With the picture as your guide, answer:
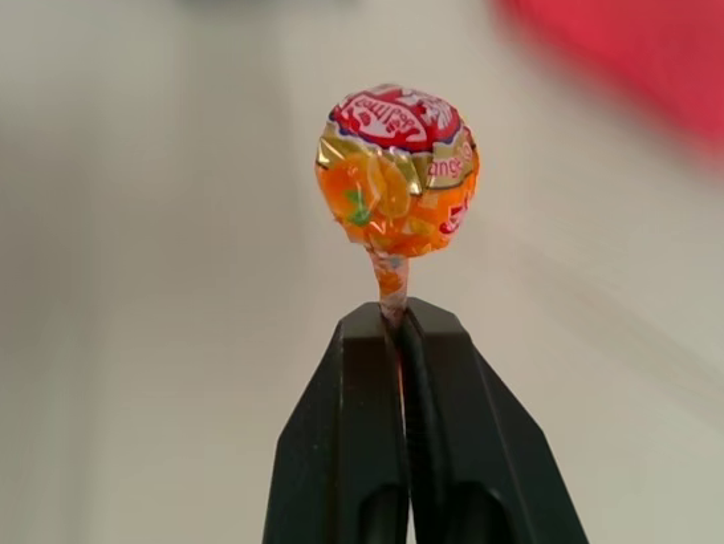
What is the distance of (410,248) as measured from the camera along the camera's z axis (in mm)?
90

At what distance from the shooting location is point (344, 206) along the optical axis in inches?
3.56

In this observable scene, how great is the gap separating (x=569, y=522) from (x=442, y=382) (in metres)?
0.022

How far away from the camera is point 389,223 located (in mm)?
88

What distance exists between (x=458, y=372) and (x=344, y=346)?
17 millimetres

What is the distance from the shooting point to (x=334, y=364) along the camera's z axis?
7.4 cm

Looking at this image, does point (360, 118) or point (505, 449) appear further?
point (360, 118)

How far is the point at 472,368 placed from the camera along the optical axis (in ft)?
0.241

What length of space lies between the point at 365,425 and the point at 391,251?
3.5cm

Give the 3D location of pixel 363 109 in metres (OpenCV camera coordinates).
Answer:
(0.000, -0.028, 0.091)

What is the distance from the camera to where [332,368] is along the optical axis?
0.242 ft

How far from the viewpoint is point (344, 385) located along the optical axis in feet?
0.226

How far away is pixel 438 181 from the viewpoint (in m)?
0.087

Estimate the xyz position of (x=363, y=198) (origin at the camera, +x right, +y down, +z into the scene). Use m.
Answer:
(0.000, -0.012, 0.088)

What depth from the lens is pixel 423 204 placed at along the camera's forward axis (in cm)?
8.7

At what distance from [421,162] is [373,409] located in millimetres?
42

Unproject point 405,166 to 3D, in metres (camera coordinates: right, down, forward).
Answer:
(0.007, -0.017, 0.086)

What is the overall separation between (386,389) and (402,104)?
0.051m

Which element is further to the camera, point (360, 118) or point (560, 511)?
point (360, 118)
